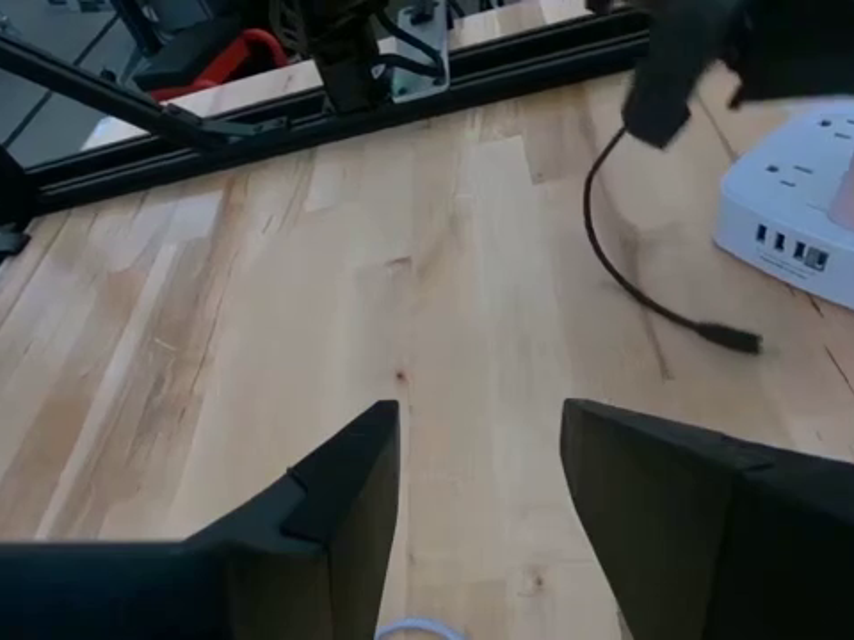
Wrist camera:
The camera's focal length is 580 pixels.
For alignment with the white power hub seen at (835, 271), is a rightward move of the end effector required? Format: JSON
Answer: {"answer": true}
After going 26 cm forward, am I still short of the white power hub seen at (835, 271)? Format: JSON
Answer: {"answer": false}
